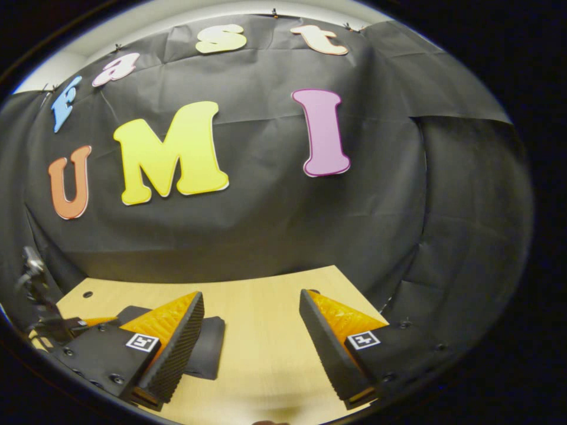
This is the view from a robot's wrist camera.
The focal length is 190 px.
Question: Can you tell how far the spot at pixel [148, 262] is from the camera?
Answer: Roughly 55.2 cm.

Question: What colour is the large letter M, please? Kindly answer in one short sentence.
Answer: The large letter M is yellow.

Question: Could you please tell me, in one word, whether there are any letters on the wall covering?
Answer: Yes

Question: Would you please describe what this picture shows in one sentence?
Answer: A fisheye view shows two black and orange gripper fingers over a light wooden table, with colourful letters spelling "Fast UMI" on a black backdrop behind it.

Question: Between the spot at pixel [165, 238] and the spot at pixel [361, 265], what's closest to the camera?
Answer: The spot at pixel [165, 238].

